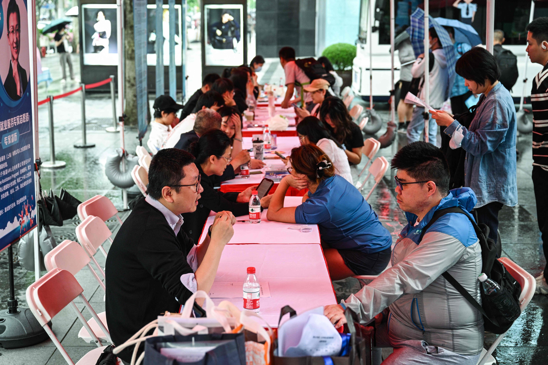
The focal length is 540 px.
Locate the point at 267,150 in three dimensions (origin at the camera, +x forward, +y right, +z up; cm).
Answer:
(571, -7, 33)

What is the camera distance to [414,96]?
368 centimetres

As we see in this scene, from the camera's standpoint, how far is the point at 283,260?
2.83 metres

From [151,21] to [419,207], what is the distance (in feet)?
40.1

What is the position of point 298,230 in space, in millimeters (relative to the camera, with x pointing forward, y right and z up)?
(3311, 148, -293)

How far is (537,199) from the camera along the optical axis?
158 inches

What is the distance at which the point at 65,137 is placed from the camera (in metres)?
9.69

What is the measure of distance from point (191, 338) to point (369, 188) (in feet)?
17.5

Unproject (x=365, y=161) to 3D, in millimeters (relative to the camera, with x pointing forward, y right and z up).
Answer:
(8125, 1374, 323)

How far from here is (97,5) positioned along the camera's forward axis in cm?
1307

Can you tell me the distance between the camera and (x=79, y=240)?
2.93 meters

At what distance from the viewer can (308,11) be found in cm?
1838

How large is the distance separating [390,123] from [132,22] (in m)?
5.37

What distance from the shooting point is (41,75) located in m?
11.1

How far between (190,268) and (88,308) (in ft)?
2.21

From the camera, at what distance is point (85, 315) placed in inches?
145

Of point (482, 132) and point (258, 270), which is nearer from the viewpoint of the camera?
point (258, 270)

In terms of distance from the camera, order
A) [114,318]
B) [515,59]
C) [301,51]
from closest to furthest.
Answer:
[114,318] < [515,59] < [301,51]

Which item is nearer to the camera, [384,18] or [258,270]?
[258,270]

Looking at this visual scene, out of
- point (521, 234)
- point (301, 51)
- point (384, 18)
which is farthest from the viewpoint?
point (301, 51)

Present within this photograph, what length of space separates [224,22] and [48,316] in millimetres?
12067

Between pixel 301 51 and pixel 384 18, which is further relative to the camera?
pixel 301 51

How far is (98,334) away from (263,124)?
194 inches
